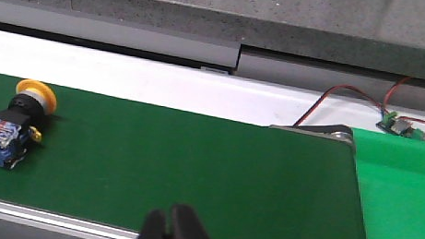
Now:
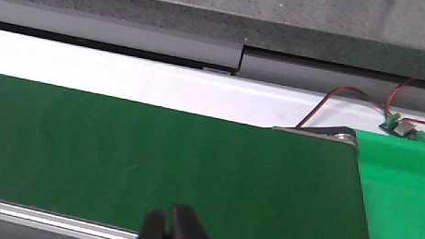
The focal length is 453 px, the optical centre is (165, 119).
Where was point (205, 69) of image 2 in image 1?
[202, 69]
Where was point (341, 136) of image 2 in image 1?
[338, 134]
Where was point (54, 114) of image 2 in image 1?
[52, 114]
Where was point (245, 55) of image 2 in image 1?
[243, 54]
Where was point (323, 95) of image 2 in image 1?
[320, 94]
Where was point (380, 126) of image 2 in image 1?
[377, 125]
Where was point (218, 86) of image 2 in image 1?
[216, 85]
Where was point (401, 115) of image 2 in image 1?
[398, 114]
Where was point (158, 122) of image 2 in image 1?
[155, 121]
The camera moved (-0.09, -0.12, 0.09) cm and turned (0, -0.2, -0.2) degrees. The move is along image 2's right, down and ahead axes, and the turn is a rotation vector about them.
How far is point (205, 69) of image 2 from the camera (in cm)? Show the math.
In image 1: (202, 69)
Lens distortion: small
Without the rotation = (202, 69) rotated by (0, 0.2, 0.2) degrees = (204, 69)
Disparity in x = 204 - 205 = -1 px, too small to triangulate
Estimated depth ≈ 62.4 cm
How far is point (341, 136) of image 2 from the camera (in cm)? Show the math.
In image 1: (338, 134)
Lens distortion: small
Without the rotation = (338, 134) rotated by (0, 0.2, 0.2) degrees = (340, 135)
Disparity in x = 340 - 341 = -1 px, too small to triangulate
Estimated depth ≈ 42.6 cm
